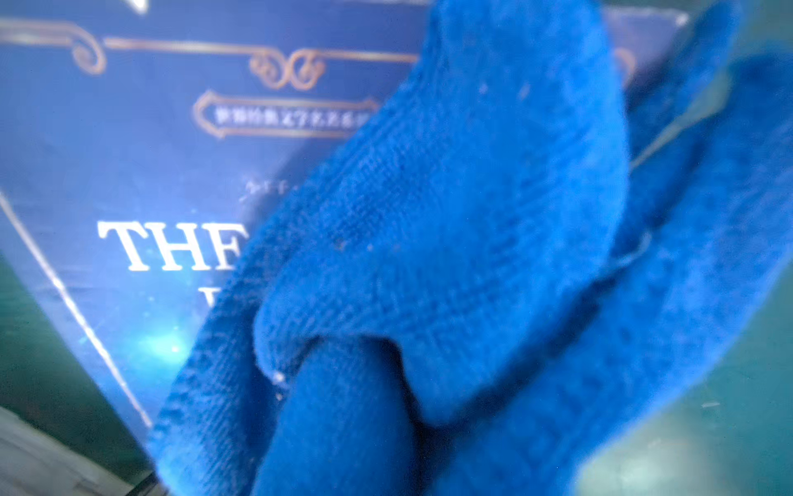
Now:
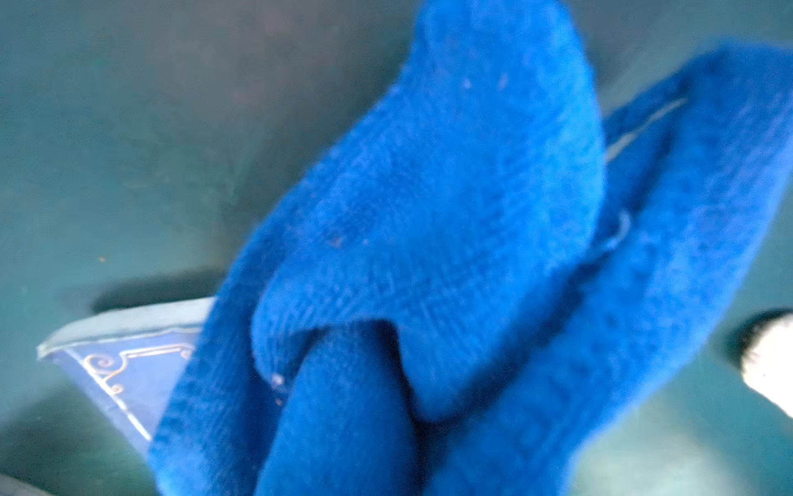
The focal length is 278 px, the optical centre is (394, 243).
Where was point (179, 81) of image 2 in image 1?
out of view
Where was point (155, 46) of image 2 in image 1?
out of view
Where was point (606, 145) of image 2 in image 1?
moved
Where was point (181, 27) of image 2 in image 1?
out of view
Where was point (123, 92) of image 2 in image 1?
out of view
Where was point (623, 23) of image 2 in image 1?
out of view
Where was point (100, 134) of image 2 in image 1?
out of view
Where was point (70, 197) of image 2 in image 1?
out of view
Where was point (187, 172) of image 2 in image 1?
out of view
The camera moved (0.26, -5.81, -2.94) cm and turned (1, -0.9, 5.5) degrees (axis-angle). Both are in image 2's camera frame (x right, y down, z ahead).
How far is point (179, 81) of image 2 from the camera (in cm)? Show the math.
In image 1: out of view, so can't triangulate
Depth by eye ~ 6.1 cm
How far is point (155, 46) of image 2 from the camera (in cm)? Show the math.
In image 1: out of view, so can't triangulate
Depth by eye ~ 5.8 cm
